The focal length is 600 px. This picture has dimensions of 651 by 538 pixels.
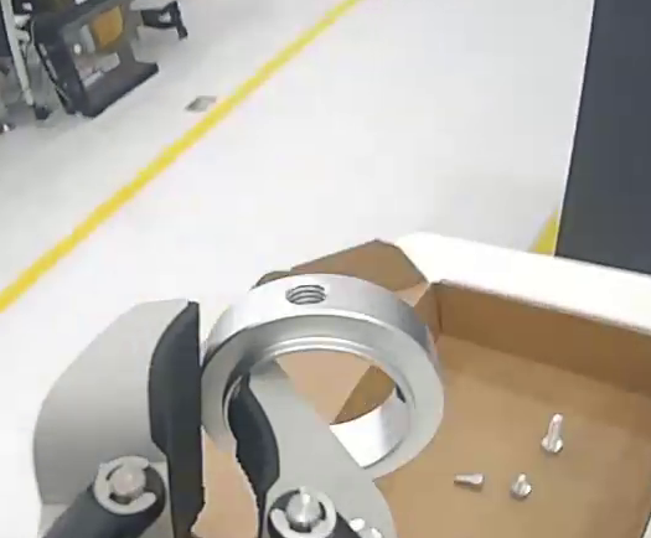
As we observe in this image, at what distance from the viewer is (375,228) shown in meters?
1.917

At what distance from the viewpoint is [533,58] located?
8.520 ft

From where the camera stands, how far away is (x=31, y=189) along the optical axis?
2452 mm

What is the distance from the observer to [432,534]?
455mm

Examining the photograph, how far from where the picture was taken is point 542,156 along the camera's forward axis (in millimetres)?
2093

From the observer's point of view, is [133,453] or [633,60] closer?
[133,453]

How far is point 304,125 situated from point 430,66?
61.0cm

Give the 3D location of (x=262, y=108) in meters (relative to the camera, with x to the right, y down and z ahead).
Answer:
(-0.273, -0.679, 2.640)

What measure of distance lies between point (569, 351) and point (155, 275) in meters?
1.549

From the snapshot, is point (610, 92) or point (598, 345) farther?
point (610, 92)

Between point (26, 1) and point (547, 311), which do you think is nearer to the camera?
point (547, 311)

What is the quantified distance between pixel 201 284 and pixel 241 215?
13.80 inches

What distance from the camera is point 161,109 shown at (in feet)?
9.161

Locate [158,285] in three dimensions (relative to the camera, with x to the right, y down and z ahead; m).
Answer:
(-0.528, 0.048, 1.853)

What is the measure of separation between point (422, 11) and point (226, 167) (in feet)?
4.593

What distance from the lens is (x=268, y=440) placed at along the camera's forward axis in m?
0.103

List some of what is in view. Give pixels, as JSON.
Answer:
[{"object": "silver metal collar ring", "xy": [324, 362]}]

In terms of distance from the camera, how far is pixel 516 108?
2.337 m
